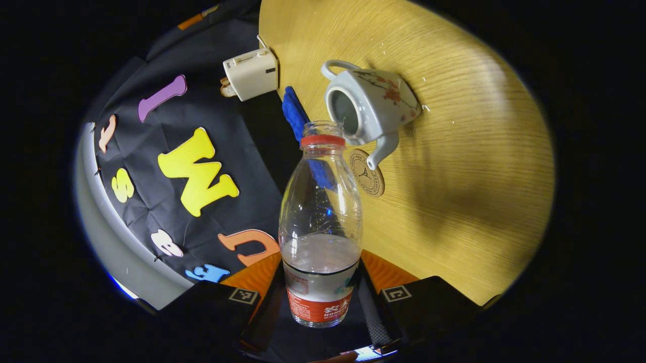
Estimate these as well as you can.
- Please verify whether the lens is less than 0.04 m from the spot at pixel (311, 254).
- Nope.
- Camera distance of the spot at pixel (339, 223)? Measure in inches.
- 3.4 in.
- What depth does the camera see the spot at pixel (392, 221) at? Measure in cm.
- 31.6 cm.
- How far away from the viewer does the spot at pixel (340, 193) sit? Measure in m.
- 0.087 m.
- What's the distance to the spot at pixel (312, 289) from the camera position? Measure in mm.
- 81 mm.
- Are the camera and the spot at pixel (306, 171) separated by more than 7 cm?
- Yep.
